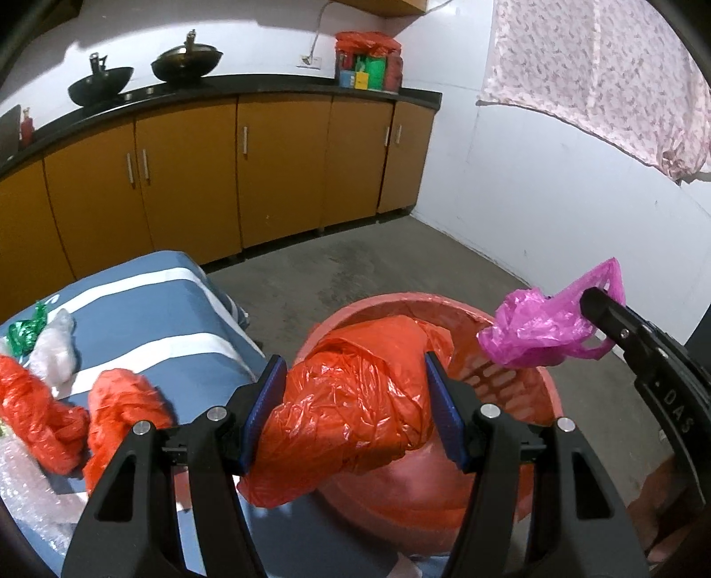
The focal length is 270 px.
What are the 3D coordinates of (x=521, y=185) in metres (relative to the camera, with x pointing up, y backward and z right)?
(0.524, -1.132, 0.848)

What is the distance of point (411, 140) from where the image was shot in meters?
1.35

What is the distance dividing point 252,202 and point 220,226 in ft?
0.53

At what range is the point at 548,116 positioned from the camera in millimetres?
872

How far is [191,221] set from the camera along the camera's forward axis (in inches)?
34.77

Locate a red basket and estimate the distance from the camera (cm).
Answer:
(540, 391), 23.1 cm

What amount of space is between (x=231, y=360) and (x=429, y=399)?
0.20m

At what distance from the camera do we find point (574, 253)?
3.358 feet

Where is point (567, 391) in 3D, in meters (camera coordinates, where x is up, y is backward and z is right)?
(-0.395, -0.764, 0.824)

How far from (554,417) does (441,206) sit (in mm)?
1544

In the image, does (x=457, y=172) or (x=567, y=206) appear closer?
(x=567, y=206)

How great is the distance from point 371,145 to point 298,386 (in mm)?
1346

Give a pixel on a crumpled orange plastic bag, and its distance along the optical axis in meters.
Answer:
(351, 405), 0.090 meters

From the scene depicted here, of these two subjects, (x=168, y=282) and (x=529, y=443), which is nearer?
(x=529, y=443)

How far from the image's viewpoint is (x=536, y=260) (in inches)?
47.59

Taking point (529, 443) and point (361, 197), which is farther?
point (361, 197)

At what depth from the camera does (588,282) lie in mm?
112

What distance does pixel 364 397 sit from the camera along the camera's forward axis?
0.09 m

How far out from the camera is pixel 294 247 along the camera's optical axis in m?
1.28
